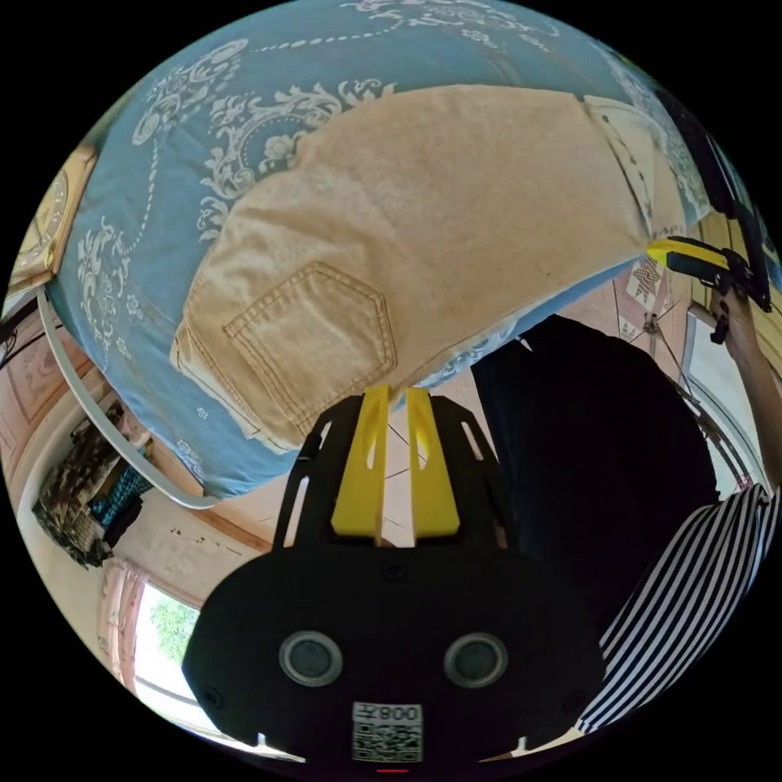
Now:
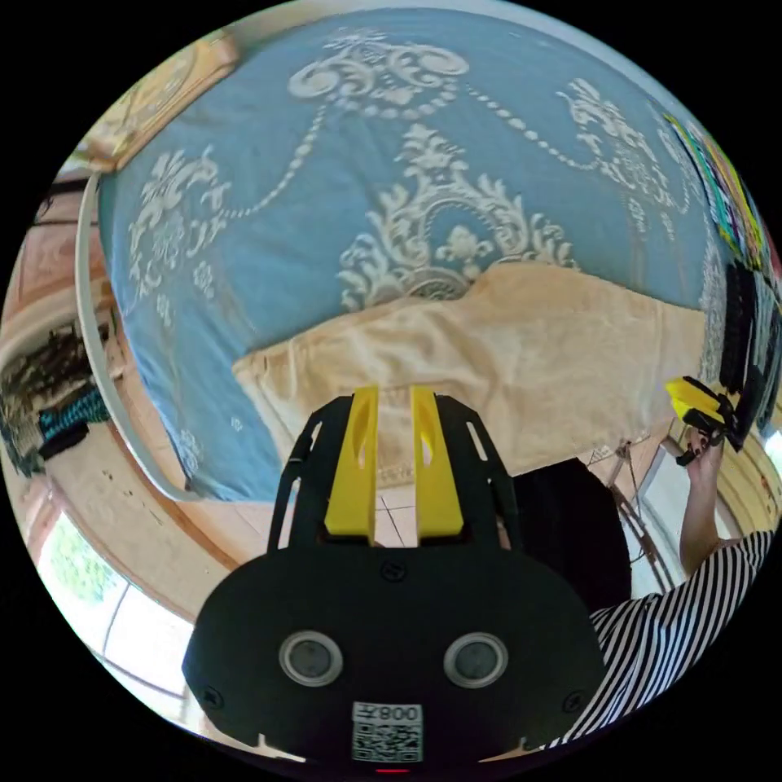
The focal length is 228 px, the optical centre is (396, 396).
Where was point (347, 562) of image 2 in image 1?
on the gripper
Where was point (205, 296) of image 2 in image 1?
[139, 319]
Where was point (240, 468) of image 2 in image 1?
[224, 452]
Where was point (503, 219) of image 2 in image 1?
[307, 107]
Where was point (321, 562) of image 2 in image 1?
on the gripper
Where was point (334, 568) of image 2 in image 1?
on the gripper
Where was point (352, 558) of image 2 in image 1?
on the gripper
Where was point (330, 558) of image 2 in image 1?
on the gripper
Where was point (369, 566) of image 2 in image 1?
on the gripper
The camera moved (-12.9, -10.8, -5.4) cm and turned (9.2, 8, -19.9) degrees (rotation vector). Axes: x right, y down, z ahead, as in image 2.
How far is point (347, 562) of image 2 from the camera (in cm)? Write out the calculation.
In image 1: it moves with the camera, so can't triangulate
Depth ≈ 4.8 cm
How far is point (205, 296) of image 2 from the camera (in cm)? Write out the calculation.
In image 1: (139, 319)
Lens distortion: too large to triangulate
Depth ≈ 24.2 cm
